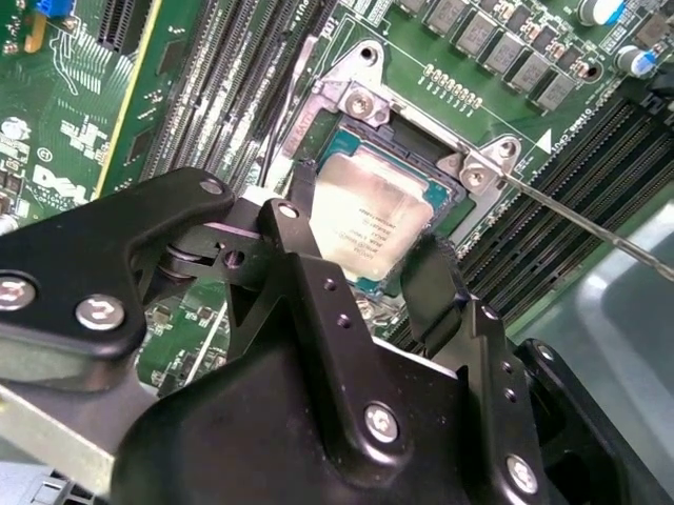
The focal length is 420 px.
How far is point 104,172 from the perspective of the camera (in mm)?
116

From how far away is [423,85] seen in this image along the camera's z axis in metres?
0.131

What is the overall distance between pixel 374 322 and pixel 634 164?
4.37 inches

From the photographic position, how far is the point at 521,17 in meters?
0.120

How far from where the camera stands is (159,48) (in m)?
0.106

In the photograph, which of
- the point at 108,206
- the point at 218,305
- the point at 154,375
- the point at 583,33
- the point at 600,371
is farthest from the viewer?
the point at 154,375

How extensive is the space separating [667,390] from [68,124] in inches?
8.33

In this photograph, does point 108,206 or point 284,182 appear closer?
point 108,206

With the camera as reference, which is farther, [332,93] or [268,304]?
[332,93]

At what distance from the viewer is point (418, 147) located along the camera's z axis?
142 mm

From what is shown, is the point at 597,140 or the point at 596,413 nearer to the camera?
the point at 596,413

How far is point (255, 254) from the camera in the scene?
103mm

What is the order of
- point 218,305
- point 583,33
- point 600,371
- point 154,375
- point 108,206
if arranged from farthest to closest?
1. point 154,375
2. point 218,305
3. point 600,371
4. point 583,33
5. point 108,206

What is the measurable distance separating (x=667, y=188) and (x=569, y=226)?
33 millimetres

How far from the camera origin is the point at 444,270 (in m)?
0.133

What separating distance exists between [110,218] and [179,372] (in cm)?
15.2

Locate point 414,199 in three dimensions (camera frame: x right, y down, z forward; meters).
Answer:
(0.027, -0.018, 0.143)

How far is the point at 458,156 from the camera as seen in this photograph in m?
0.141

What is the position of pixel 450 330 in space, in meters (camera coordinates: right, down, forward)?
(0.032, 0.022, 0.117)

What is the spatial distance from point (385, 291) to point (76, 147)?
128 millimetres

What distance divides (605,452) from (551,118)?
0.100 m

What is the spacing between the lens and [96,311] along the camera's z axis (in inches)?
2.37

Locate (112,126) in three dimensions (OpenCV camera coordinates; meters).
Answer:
(-0.077, -0.043, 0.143)
